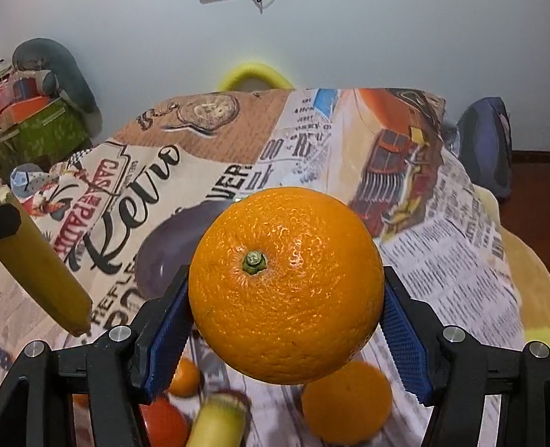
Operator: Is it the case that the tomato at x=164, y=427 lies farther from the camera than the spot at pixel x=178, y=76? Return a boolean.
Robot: false
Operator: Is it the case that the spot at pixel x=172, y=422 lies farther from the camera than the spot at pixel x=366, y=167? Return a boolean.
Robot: false
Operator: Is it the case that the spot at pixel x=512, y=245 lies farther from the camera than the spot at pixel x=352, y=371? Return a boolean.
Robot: true
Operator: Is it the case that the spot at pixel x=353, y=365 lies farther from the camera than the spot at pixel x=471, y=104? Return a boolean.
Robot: false
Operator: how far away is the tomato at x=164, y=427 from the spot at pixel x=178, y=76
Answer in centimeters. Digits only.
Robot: 145.5
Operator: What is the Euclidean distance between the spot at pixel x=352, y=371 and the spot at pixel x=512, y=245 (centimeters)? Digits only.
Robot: 26.7
